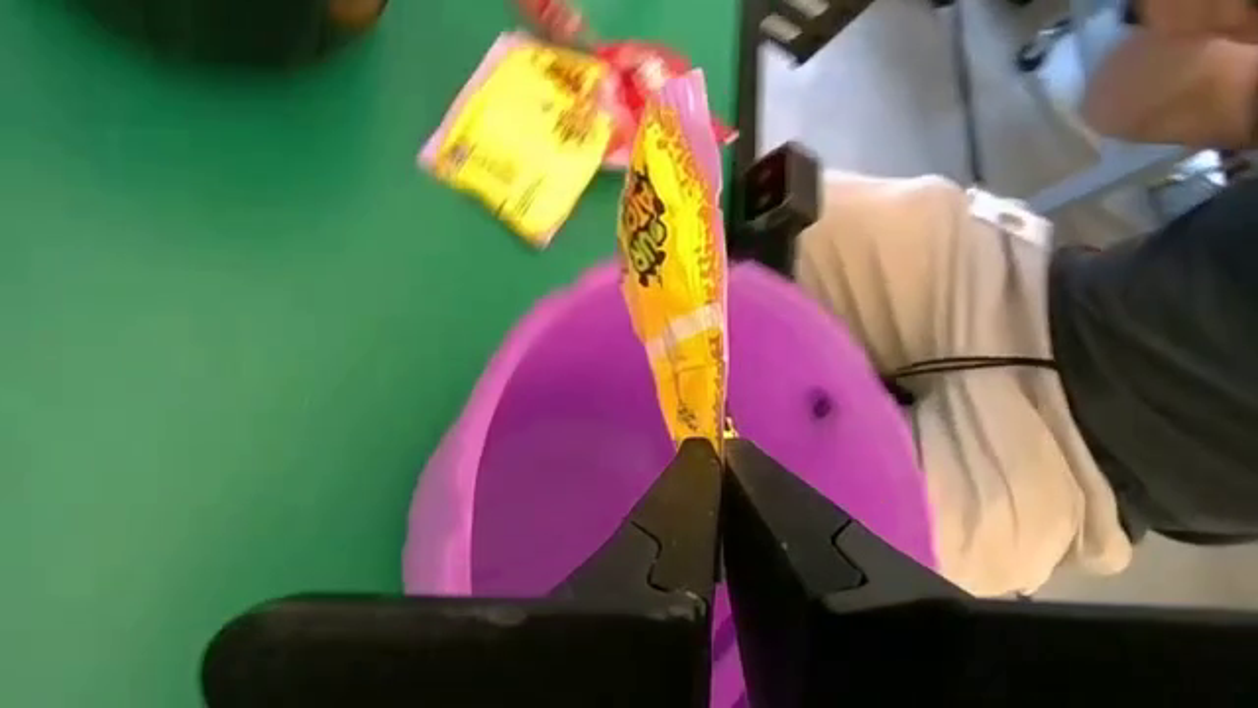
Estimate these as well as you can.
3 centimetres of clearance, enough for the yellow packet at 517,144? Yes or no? No
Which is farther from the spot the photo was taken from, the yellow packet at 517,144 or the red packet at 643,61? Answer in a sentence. I think the red packet.
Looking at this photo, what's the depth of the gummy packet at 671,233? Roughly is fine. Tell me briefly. Looks like 11 centimetres.
